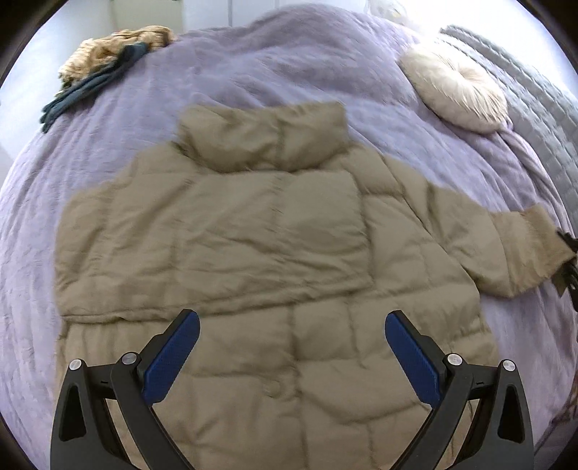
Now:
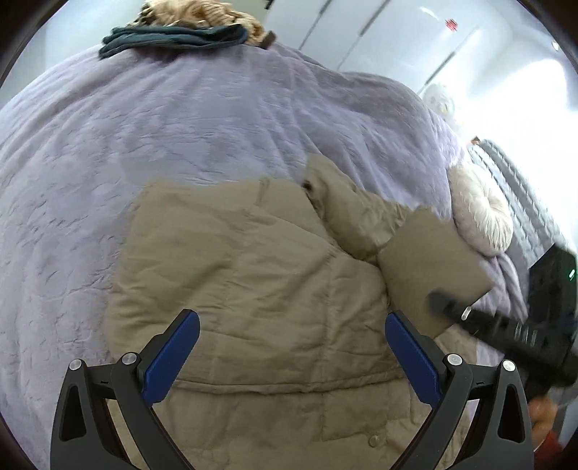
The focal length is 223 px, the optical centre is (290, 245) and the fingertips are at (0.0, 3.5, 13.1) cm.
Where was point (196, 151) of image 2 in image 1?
[108, 161]
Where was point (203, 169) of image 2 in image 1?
[111, 171]
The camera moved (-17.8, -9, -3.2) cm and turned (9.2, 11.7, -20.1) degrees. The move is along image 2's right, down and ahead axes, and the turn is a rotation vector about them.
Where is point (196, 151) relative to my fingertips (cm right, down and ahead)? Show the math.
In image 1: (108, 161)
Lens distortion: too large to triangulate
Depth by eye ≈ 26.8 cm
Right of the camera ≈ -13.0 cm
Down from the camera ≈ -13.0 cm
From the fingertips = (right, down, depth) − fingertips = (-13.0, -13.0, 26.8) − (0.0, 3.5, 13.1) = (-13.0, -16.5, 13.7) cm
Between the fingers? no
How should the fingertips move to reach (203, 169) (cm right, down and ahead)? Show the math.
In image 1: (111, 171)
Lens distortion: too large to triangulate
Depth by eye ≈ 26.0 cm
Right of the camera ≈ -11.3 cm
Down from the camera ≈ -9.8 cm
From the fingertips = (right, down, depth) − fingertips = (-11.3, -9.8, 26.0) − (0.0, 3.5, 13.1) = (-11.3, -13.3, 12.9) cm
Between the fingers? no
